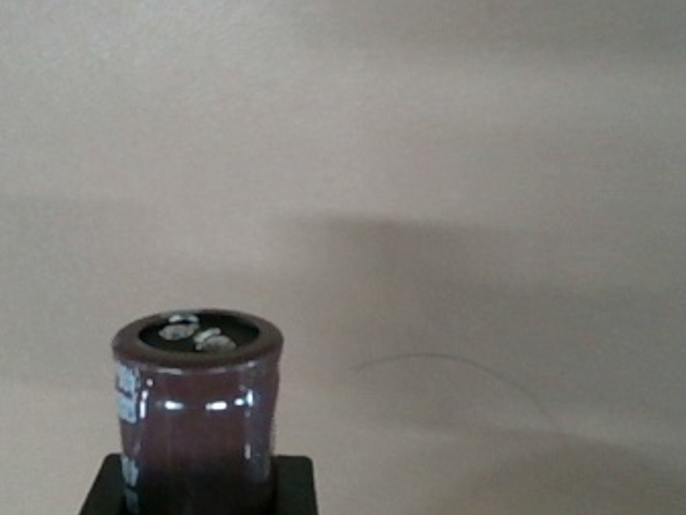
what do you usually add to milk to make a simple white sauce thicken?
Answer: a roux of butter and flour
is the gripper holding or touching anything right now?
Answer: it looks like it's holding a dark brown cylindrical part against the black piece at the bottom.
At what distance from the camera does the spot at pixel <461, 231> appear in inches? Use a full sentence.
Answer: The spot at pixel <461, 231> appears at a camera distance of 8.7 in.
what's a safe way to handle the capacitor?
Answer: grip it by its sides and don't touch the metal terminals, since it could still hold a charge.
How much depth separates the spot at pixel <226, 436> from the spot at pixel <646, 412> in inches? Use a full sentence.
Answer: How much farther the spot at pixel <646, 412> is than the spot at pixel <226, 436> from the camera: 4.2 in.
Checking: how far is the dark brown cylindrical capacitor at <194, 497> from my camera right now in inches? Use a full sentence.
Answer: The camera's distance to the dark brown cylindrical capacitor at <194, 497> comes out to 5.0 in.
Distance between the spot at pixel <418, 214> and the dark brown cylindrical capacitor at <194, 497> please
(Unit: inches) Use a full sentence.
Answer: Measured in 3D, the distance from the spot at pixel <418, 214> to the dark brown cylindrical capacitor at <194, 497> is 4.5 in.
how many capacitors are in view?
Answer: just one
